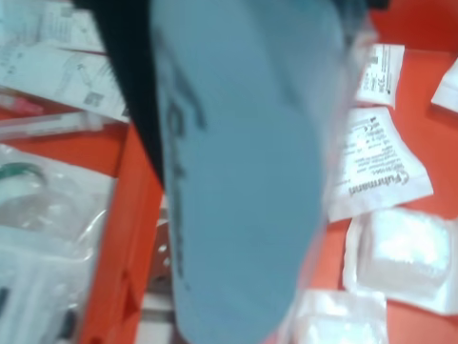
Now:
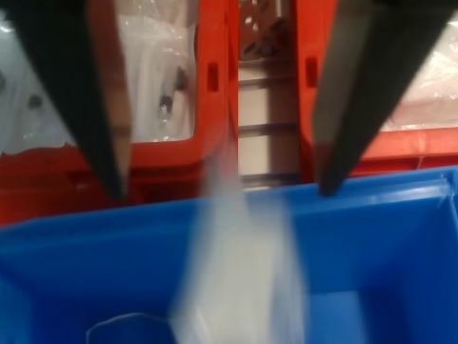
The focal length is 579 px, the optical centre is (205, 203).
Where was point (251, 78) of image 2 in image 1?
[158, 307]
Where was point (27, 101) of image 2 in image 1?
out of view
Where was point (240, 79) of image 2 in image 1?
[145, 307]
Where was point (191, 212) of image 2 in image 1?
out of view
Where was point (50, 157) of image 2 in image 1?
out of view
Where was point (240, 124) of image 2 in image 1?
out of view
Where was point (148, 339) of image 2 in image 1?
out of view
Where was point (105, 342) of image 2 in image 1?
out of view
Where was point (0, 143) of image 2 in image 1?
out of view
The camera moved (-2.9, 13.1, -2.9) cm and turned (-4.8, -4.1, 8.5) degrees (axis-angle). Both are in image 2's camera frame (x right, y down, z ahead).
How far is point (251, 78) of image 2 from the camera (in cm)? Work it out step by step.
Same point in image 1: (158, 307)
Lens distortion: small
With the camera's turn undone = (158, 307) rotated by (4.8, 4.1, -8.5) degrees = (212, 260)
Disparity in y = 260 - 78 = 182 px
Pixels from centre = 260 - 203 = 57 px
Depth = (focal length × move down - pixels from centre × move ahead) / disparity = (579 × 13.1 - 57 × (-2.9)) / 182 = (7584.9 - (-165.3)) / 182 = 7750.2 / 182 = 42.6 cm
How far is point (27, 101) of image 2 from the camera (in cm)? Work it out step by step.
Same point in image 1: out of view, so can't triangulate
Depth ≈ 35.0 cm
